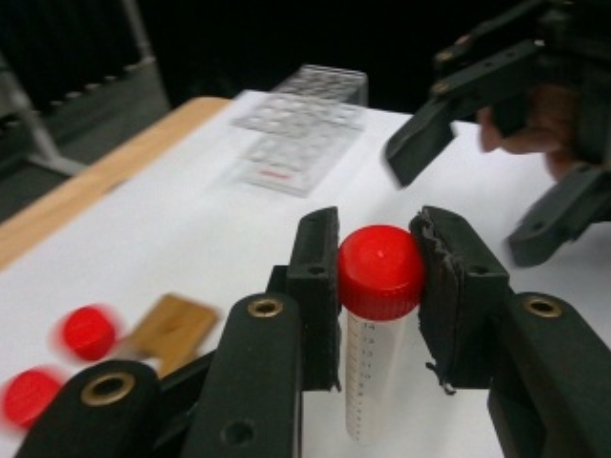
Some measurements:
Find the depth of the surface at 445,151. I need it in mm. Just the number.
470
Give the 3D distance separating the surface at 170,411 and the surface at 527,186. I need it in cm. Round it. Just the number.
43
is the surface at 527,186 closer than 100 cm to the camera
yep
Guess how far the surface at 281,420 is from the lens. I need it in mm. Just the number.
48
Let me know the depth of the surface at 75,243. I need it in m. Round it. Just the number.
0.41
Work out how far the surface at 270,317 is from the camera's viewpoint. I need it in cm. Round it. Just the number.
7
